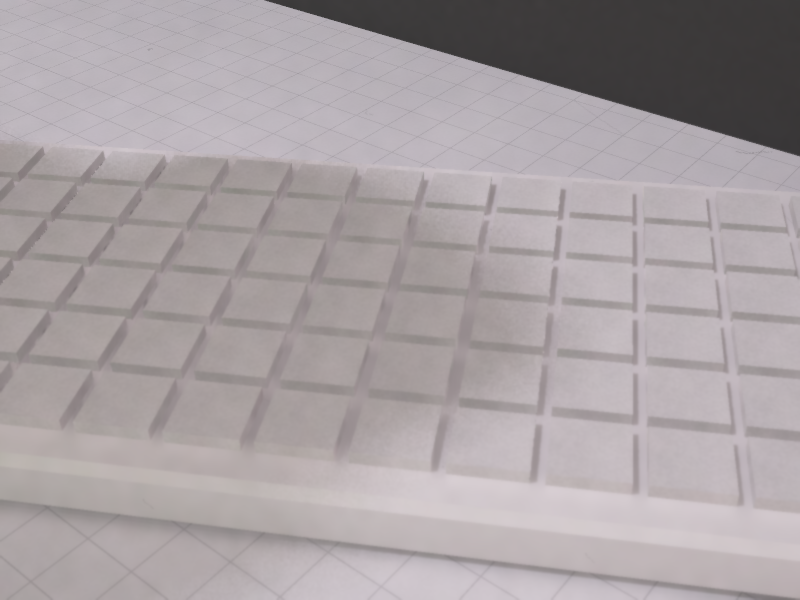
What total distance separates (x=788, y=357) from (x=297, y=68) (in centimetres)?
23.0

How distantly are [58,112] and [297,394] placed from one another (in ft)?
0.650

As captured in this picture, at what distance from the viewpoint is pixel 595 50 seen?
0.355 meters

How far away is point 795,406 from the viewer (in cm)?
20.8

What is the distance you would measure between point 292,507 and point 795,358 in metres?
0.110

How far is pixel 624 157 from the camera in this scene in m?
0.328

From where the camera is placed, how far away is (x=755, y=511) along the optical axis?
7.49 inches

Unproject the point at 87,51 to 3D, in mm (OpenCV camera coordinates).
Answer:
(-123, -98, 408)

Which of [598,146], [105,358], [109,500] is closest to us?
[109,500]

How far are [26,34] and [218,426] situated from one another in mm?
279

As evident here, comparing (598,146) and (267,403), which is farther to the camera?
(598,146)

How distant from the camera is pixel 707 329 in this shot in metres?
0.229

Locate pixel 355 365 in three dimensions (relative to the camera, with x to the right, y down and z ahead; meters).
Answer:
(-0.010, 0.014, 0.222)

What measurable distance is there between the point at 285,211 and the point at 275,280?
0.032 meters

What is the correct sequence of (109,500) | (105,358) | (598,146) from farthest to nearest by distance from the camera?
(598,146), (105,358), (109,500)

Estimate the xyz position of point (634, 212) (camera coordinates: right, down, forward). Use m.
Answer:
(0.062, -0.023, 0.275)

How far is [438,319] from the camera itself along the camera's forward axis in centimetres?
23.4

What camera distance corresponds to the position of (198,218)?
27.8 cm

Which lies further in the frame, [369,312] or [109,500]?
[369,312]

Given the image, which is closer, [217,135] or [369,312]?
[369,312]

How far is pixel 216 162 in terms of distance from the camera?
0.296 meters

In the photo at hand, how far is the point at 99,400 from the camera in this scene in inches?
8.46

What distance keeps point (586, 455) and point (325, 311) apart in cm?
7.1
